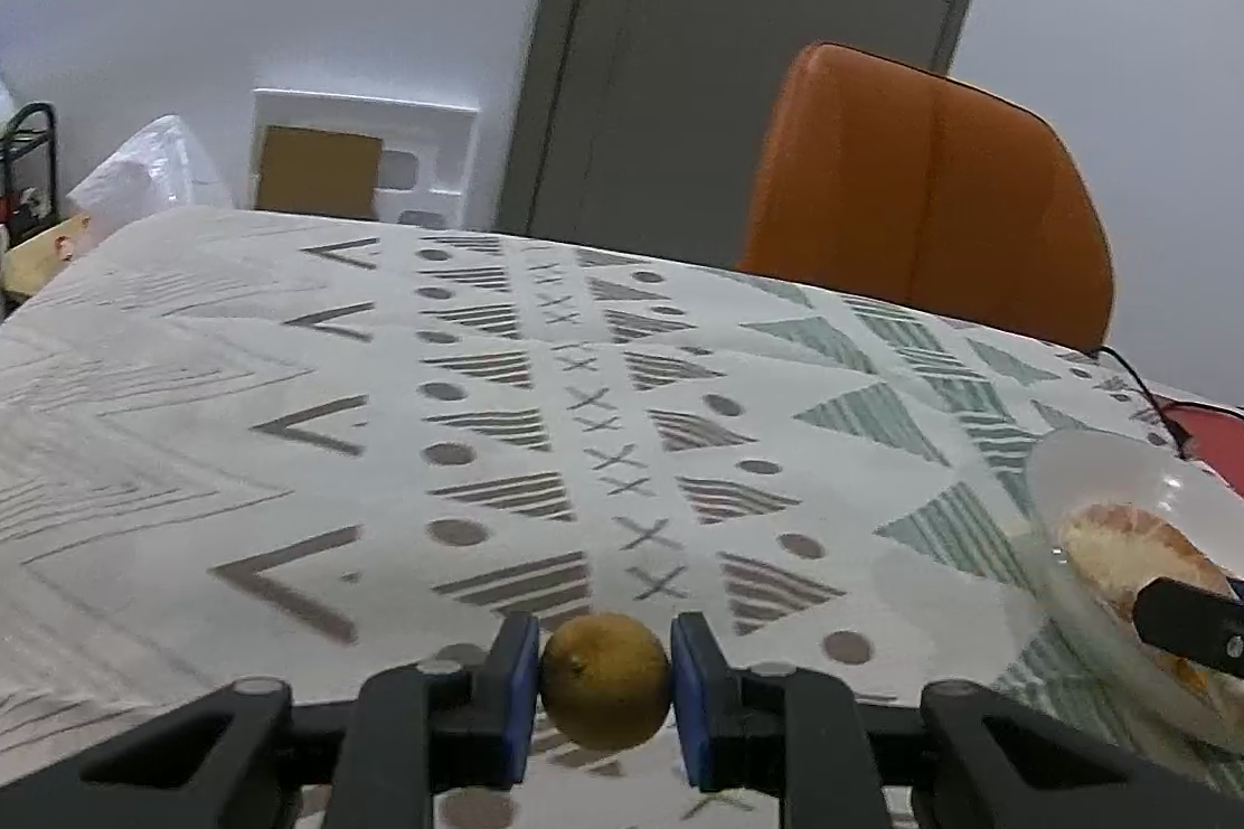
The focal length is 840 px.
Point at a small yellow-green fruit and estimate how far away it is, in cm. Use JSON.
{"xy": [608, 685], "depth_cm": 12.4}
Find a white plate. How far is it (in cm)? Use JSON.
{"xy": [1074, 468], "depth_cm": 34.7}
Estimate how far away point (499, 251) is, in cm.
47.1
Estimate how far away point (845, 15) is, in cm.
152.4
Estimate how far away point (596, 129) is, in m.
1.606
